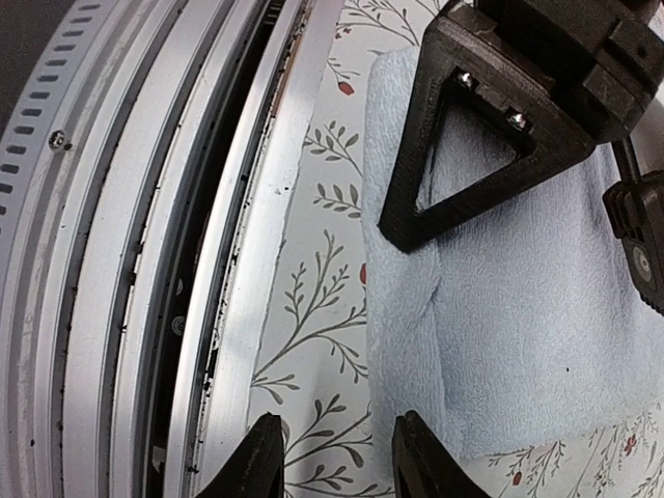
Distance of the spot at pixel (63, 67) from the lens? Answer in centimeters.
Around 14.1 centimeters
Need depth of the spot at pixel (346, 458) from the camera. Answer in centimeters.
Around 13.4 centimeters
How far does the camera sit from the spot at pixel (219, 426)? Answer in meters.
Around 0.132 meters
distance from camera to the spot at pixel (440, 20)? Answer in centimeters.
Around 9.3 centimeters
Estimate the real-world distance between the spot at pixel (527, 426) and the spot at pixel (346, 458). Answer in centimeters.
Around 8.3 centimeters
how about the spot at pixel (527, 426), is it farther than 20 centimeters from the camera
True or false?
False
